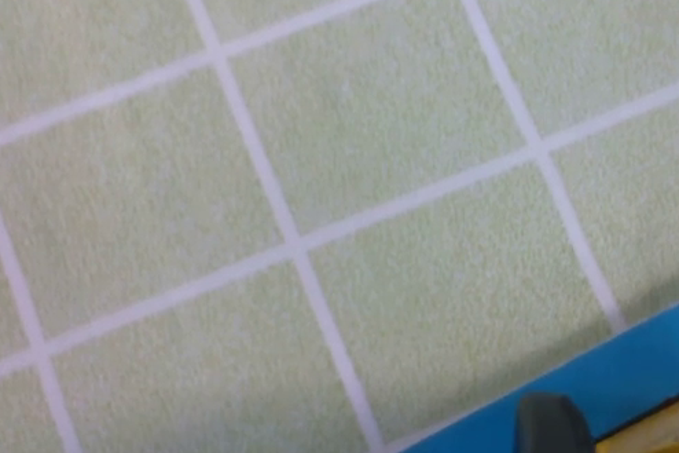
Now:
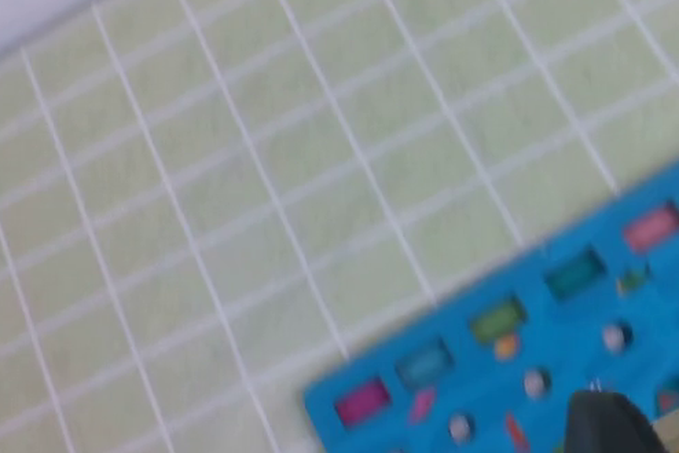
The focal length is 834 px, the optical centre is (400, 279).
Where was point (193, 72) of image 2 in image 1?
out of view
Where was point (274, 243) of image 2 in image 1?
out of view
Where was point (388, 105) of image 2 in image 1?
out of view
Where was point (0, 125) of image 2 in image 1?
out of view
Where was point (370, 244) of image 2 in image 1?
out of view
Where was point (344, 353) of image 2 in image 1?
out of view
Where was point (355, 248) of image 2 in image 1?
out of view
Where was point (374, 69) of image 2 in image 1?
out of view
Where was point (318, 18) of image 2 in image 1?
out of view
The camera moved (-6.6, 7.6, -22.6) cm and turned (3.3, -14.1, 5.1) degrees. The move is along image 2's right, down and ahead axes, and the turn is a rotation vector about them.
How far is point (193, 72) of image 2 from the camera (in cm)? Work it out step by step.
In image 1: out of view, so can't triangulate
Depth by eye ≈ 46.2 cm
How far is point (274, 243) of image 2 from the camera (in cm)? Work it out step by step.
In image 1: out of view, so can't triangulate
Depth by eye ≈ 42.2 cm
